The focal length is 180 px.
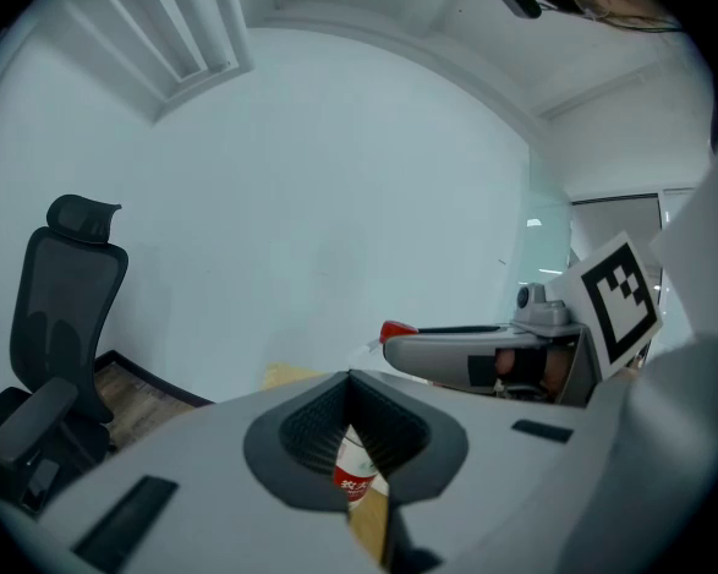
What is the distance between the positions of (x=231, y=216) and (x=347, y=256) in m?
0.55

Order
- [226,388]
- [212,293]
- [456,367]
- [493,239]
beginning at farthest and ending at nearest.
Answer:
1. [493,239]
2. [226,388]
3. [212,293]
4. [456,367]

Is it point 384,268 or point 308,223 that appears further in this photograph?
point 384,268

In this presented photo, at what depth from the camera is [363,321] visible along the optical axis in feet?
2.91

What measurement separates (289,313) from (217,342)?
40.9 centimetres

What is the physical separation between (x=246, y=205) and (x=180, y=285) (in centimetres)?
50.7

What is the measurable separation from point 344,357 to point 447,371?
87.1cm

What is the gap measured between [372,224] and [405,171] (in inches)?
12.73

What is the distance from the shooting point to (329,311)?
84.0 cm

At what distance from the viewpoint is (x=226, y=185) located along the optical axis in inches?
25.05

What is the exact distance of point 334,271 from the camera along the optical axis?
2.667 ft

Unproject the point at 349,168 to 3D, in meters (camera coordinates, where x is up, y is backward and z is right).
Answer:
(0.537, -0.745, -0.038)

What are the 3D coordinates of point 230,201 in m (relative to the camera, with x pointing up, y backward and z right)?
(0.376, -0.655, -0.559)

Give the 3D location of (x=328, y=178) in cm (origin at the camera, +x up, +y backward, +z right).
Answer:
(48.2, -73.3, -13.0)

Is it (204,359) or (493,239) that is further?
(493,239)

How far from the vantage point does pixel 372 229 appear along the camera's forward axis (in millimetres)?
818

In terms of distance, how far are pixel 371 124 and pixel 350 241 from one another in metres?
0.61

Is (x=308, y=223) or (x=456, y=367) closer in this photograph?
(x=456, y=367)

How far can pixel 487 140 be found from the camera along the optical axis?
0.87 meters

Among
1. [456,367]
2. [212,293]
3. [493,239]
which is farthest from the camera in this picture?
[493,239]

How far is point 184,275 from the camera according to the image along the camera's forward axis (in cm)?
65.5

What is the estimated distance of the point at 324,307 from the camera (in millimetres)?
833

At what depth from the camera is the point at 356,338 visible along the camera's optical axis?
894 millimetres
